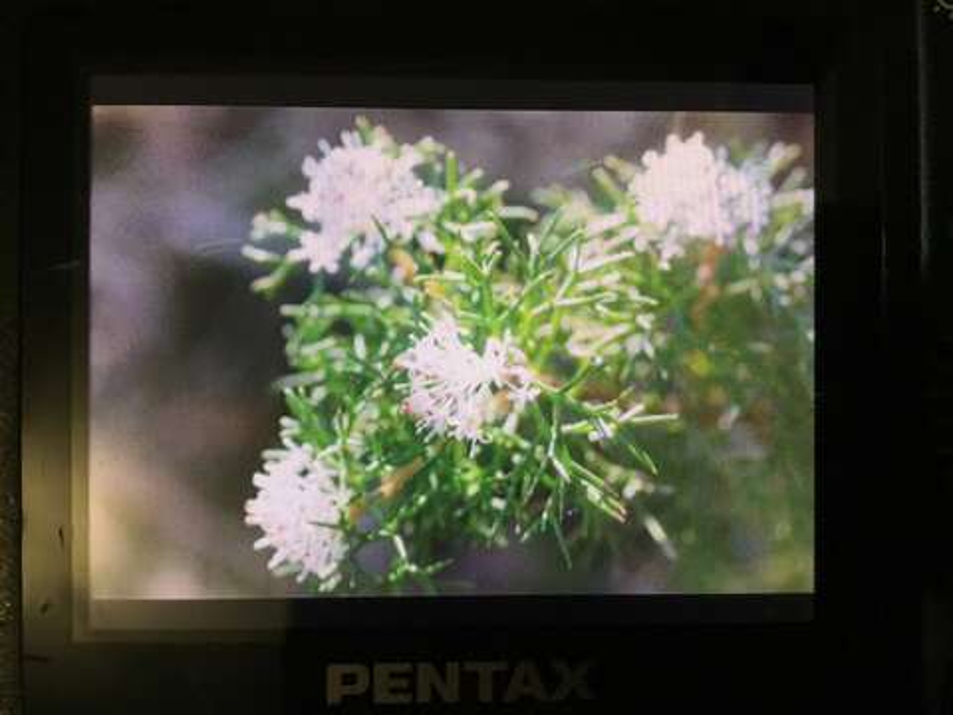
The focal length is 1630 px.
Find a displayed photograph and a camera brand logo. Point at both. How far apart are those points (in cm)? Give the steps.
Displayed photograph: at (447, 350), depth ≈ 13.1 cm
Camera brand logo: at (457, 682), depth ≈ 13.1 cm
Difference in the image plane ≈ 2.7 cm
Depth difference = 13.1 − 13.1 = 0.0 cm
Distance = √(difference in the image plane² + depth difference²) = √(2.7² + 0.0²) = 2.7 cm
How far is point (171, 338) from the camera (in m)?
0.130
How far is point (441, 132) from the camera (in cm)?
13.1
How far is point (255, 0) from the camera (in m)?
0.131
